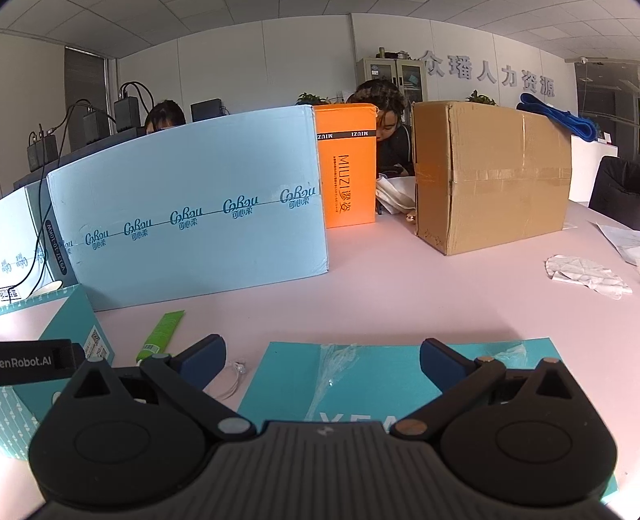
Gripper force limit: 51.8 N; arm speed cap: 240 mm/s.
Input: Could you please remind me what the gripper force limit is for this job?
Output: It is 51.8 N.
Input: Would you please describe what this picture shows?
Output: A black robotic gripper is held over a pale table with several boxes, a green tube and crumpled tissue on it, while people sit behind the boxes in an office.
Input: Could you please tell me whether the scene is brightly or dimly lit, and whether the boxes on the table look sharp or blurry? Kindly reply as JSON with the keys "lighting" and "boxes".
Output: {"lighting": "bright", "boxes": "sharp"}
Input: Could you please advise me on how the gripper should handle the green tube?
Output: Please grip it gently around its body so that the contents are not squeezed out.
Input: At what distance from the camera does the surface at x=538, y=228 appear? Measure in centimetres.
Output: ~55.4cm
